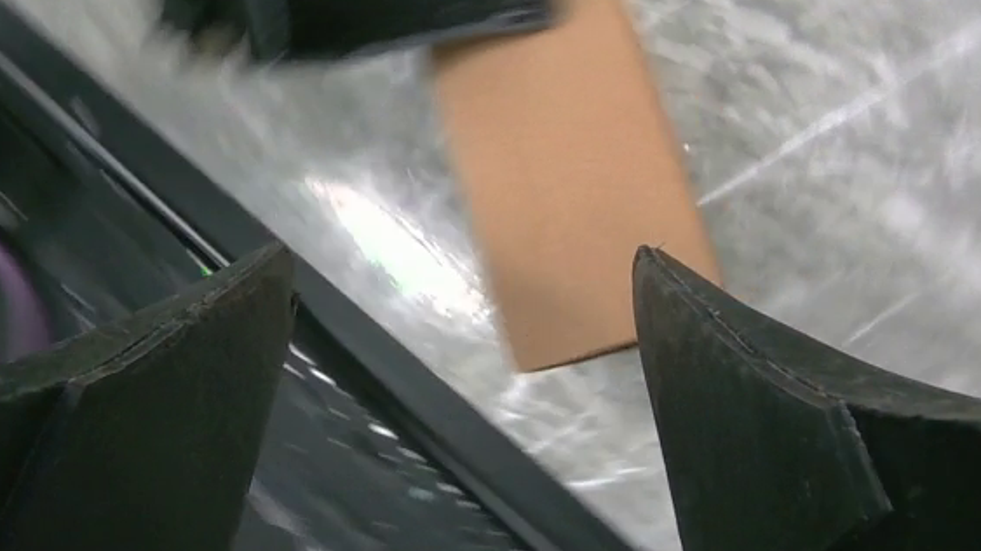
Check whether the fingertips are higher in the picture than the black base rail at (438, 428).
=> Yes
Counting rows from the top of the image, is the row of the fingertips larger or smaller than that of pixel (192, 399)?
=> Smaller
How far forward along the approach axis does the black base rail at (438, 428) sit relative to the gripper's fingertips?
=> 3.0 centimeters
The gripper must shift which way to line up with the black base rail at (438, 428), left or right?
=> Left
